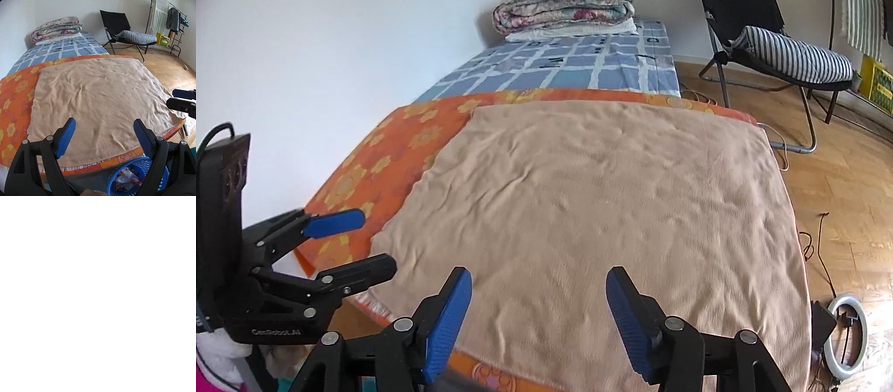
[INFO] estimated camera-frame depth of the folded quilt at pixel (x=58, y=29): 91 centimeters.
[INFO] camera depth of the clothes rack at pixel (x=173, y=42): 161 centimeters.
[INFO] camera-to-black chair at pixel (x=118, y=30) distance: 124 centimeters.
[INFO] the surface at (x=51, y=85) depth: 38 centimeters.
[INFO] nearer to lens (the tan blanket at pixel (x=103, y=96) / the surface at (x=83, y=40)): The tan blanket at pixel (x=103, y=96).
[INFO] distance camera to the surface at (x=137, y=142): 25 centimeters.
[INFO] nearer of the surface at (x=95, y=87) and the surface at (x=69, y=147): The surface at (x=69, y=147).
